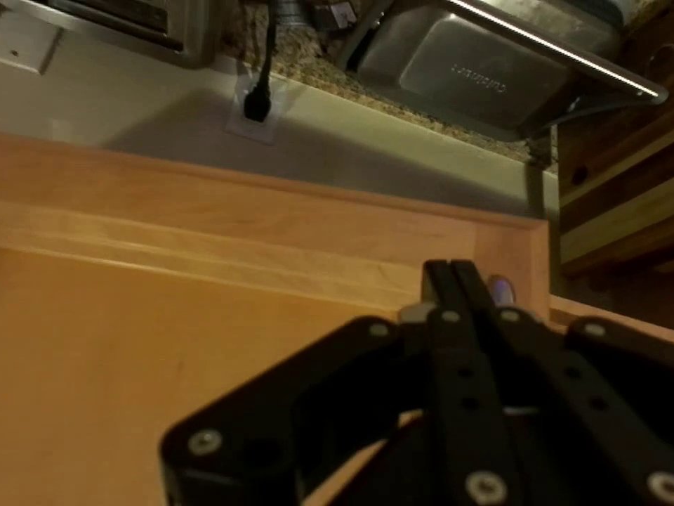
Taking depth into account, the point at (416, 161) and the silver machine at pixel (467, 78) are 18 centimeters apart.
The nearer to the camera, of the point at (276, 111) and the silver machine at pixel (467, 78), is the silver machine at pixel (467, 78).
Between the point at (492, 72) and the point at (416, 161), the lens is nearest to the point at (492, 72).
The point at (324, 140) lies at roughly 77 centimeters from the camera.
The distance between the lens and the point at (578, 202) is 74 centimeters.
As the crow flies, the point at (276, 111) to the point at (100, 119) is 23 centimeters.
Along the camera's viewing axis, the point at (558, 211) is 86 centimeters out.
